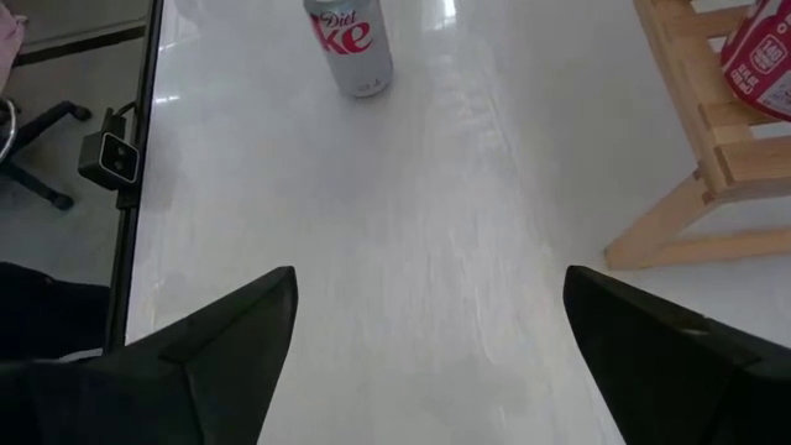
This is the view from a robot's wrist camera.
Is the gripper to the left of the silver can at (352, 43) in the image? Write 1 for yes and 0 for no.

0

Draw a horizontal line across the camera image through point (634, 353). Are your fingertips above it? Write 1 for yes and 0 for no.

1

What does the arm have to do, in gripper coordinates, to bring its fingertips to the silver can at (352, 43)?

left 4.9 cm / up 7.9 cm / forward 30.3 cm

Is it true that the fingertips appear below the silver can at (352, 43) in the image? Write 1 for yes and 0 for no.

1

